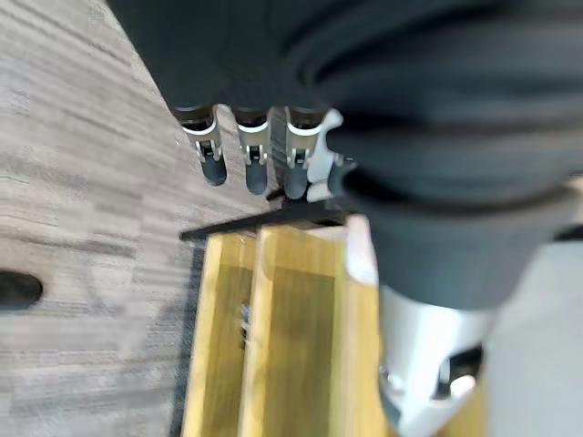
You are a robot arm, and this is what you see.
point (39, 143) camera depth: 52 cm.
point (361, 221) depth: 35 cm.
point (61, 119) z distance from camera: 54 cm.
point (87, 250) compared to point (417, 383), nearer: Point (417, 383).
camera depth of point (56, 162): 53 cm.
